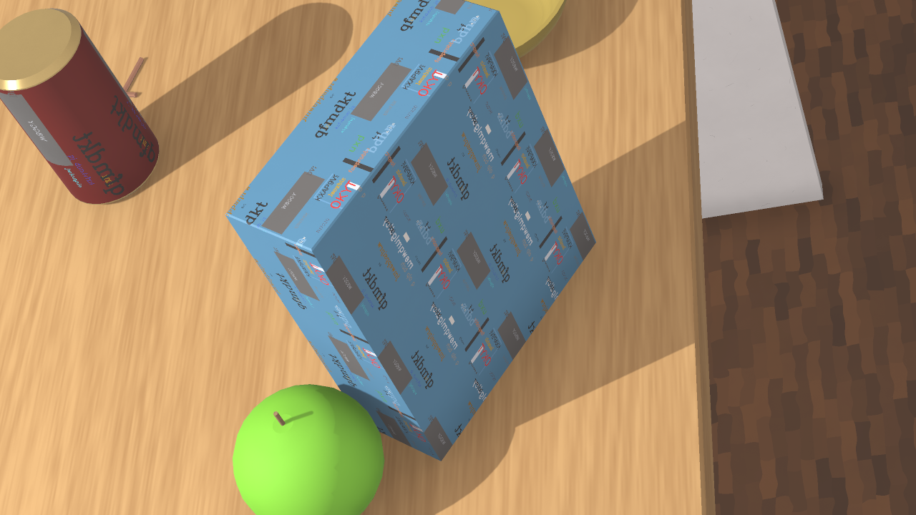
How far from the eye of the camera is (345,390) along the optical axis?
1.027 meters

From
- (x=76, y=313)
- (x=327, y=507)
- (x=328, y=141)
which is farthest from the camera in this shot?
(x=76, y=313)

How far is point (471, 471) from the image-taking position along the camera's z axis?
1017mm

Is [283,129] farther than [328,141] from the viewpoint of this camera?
Yes

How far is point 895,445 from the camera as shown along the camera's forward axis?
1691 millimetres

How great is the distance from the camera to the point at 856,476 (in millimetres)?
1684

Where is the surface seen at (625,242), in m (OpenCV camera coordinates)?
(0.095, -0.009, 1.078)

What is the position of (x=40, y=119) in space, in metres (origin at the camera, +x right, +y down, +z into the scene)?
(-0.255, -0.084, 1.156)

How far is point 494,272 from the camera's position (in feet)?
3.308

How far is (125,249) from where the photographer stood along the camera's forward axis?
1.197m

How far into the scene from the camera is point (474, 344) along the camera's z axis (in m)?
1.015

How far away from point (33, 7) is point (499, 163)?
528 mm

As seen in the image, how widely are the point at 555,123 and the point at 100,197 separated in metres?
0.299

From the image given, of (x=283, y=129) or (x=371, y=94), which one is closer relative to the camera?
(x=371, y=94)

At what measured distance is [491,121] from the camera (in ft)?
3.154

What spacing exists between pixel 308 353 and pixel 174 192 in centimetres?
17.6

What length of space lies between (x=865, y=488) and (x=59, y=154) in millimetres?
827
